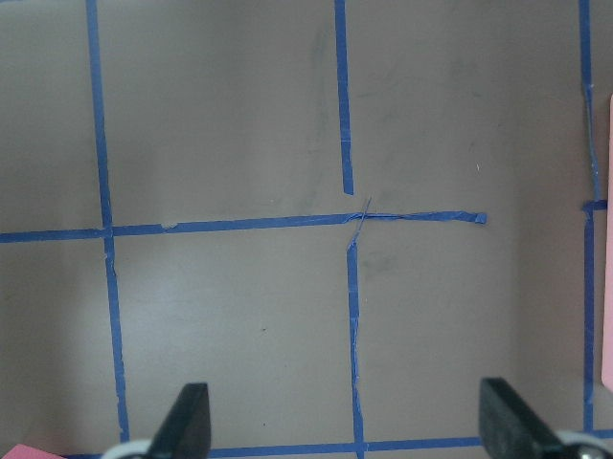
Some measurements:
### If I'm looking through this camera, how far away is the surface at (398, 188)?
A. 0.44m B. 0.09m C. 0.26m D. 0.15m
A. 0.44m

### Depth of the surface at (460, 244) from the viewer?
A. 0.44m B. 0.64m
A. 0.44m

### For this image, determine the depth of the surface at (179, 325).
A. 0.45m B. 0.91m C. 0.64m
A. 0.45m

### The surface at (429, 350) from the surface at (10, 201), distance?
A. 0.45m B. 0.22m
A. 0.45m

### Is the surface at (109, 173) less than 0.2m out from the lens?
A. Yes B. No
B. No

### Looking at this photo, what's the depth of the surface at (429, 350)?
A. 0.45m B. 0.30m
A. 0.45m

